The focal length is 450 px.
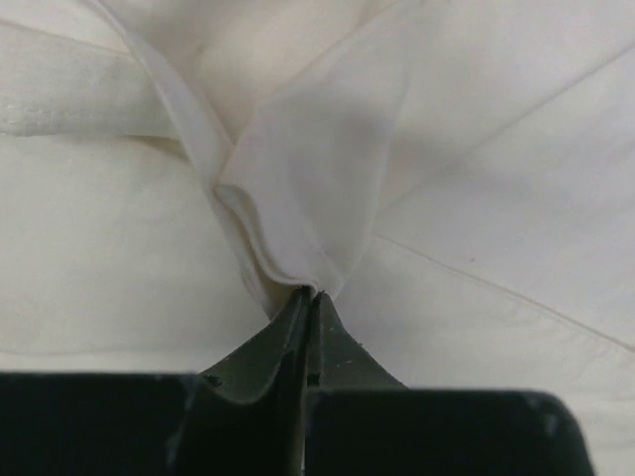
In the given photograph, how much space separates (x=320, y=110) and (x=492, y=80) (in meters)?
0.07

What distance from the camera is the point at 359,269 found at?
173 millimetres

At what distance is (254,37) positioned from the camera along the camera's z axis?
139mm

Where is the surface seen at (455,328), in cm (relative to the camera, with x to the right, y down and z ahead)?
(6.1, 4.0, 19.5)

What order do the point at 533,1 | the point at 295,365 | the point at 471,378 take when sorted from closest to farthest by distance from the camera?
the point at 295,365 → the point at 533,1 → the point at 471,378

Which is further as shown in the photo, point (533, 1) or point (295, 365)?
point (533, 1)

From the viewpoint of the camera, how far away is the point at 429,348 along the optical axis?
195mm

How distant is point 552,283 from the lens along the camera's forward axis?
0.20 metres

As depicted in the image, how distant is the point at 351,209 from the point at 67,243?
0.10 meters

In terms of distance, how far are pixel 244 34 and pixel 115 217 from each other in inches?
2.76

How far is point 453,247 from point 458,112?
5.3cm

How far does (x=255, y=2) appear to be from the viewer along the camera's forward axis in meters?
0.14

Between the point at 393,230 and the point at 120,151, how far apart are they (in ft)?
0.32

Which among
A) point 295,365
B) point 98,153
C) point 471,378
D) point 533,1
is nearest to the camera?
point 295,365

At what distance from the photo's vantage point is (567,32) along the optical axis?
165mm

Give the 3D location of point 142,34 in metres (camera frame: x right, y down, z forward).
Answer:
(-0.050, -0.058, 0.130)

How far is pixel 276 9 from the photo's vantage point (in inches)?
5.42

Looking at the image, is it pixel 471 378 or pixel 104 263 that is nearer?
pixel 104 263

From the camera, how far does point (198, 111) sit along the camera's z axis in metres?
0.14

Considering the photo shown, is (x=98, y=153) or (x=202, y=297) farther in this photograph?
(x=202, y=297)

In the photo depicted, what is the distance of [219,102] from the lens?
0.14m

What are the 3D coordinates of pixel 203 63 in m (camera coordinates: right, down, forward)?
(-0.035, -0.053, 0.138)

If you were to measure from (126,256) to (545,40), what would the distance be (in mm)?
168
